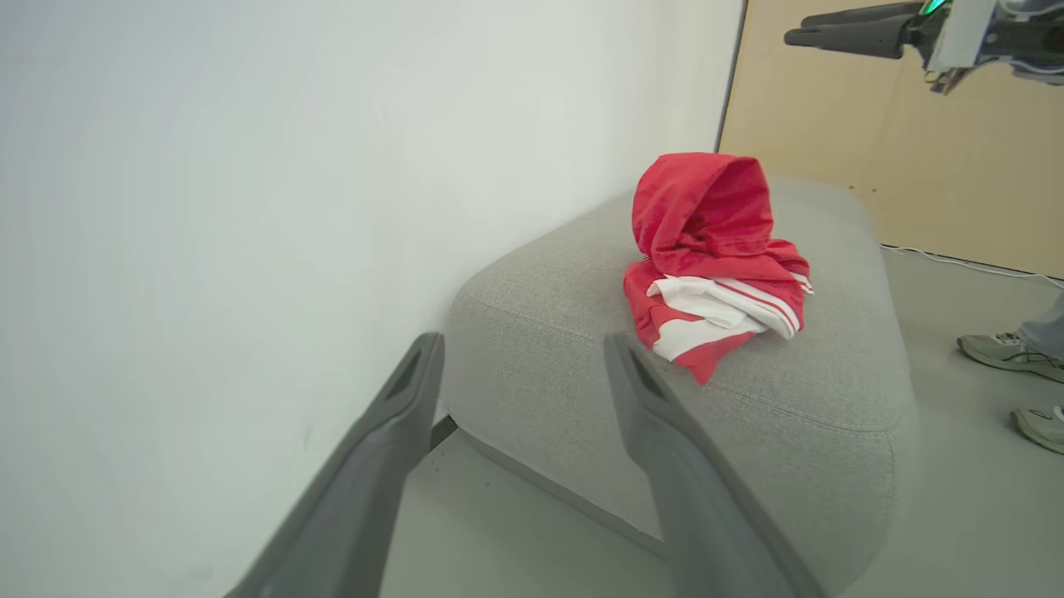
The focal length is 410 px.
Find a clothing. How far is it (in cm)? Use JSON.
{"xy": [715, 257], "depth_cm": 40.9}
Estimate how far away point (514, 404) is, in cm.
50.4
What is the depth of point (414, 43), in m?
0.441
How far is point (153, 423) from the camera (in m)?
0.336
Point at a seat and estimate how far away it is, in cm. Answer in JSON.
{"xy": [790, 415], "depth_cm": 35.4}
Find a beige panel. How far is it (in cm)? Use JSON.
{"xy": [914, 149], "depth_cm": 139.8}
